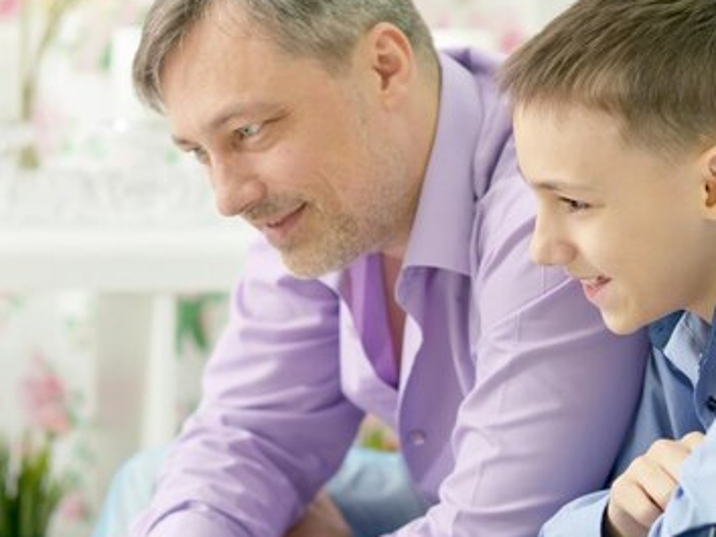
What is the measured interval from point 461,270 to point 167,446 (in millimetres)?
537

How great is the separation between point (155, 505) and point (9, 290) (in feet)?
2.86

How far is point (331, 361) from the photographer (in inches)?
79.4

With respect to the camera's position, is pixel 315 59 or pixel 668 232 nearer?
pixel 668 232

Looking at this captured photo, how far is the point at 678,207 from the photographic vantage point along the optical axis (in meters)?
1.41

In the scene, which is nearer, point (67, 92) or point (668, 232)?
point (668, 232)

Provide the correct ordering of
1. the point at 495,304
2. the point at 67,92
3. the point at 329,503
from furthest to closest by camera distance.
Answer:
the point at 67,92 → the point at 329,503 → the point at 495,304

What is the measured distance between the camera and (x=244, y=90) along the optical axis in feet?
5.75

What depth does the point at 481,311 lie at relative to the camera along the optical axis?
1719 millimetres

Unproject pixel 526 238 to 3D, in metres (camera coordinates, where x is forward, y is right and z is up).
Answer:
(1.69, 0.14, 0.03)

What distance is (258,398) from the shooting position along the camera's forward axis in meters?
2.00

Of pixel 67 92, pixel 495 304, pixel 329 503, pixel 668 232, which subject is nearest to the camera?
pixel 668 232

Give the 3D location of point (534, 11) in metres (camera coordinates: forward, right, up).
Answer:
(3.04, 0.26, 0.38)

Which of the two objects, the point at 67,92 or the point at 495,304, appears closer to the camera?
the point at 495,304

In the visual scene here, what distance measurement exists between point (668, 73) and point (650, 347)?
30cm

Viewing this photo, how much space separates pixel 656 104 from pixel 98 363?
1894 mm

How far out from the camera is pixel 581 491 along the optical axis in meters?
1.65

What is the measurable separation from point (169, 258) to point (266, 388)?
764mm

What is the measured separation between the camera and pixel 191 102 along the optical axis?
69.3 inches

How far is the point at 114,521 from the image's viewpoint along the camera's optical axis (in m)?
2.13

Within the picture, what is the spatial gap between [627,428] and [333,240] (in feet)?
1.08

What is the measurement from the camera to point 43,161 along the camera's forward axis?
125 inches

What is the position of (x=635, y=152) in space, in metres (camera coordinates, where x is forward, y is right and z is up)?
(1.40, 0.19, 0.08)
